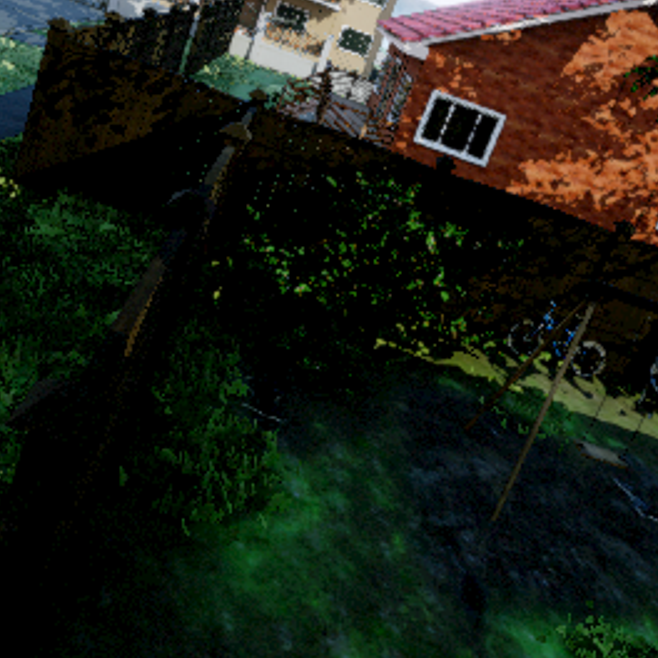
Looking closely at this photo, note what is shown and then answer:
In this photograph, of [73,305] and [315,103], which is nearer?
[73,305]

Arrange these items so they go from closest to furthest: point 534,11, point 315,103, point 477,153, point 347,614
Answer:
point 347,614, point 534,11, point 477,153, point 315,103

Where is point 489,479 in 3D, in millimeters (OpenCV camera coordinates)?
(1778, 1597, 8954)

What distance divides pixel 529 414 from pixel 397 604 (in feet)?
15.6

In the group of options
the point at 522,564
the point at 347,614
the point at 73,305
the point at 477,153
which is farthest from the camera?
the point at 477,153

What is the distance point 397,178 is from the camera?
12.0m

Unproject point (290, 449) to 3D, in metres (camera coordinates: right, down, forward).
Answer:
(-0.36, 1.13, 7.96)

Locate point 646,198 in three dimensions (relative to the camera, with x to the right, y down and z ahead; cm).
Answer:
(846, -356, 2076)

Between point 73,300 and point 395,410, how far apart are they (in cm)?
397

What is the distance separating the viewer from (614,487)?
9.87m

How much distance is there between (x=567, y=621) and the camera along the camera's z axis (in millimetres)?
7282

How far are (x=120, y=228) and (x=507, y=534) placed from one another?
21.7ft

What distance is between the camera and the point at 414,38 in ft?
62.0

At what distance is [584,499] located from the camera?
9.35 meters

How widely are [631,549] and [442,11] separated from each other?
21678 mm

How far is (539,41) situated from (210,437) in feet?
50.6

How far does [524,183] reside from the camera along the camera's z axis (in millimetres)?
20590

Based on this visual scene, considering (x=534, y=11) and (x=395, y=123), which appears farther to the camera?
(x=395, y=123)

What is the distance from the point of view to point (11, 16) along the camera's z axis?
85.5 feet

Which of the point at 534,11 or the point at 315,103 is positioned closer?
the point at 534,11

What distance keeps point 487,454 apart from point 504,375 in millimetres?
2553

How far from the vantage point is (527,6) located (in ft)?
67.9

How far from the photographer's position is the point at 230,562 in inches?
249
